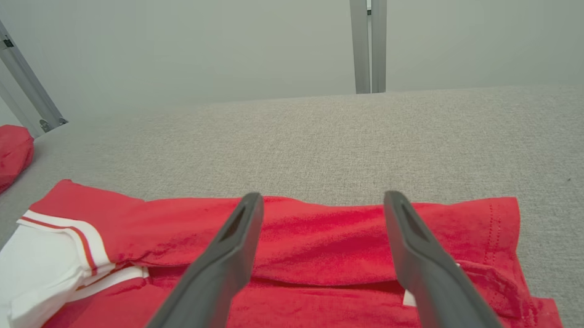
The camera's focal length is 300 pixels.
depth reading for the spot at (x=438, y=317): 62 mm
the spot at (x=142, y=111) depth beyond the spot at (x=281, y=192): 272 mm
camera-to-spot at (x=324, y=4) distance: 671 mm
depth reading for the spot at (x=327, y=21): 691 mm
the spot at (x=151, y=151) depth (from camera): 402 mm
d(the spot at (x=142, y=111), the spot at (x=151, y=151)): 195 mm
estimated 3D distance, the spot at (x=438, y=317) to the spot at (x=281, y=192): 230 mm
the spot at (x=239, y=36) distance to camera: 754 mm
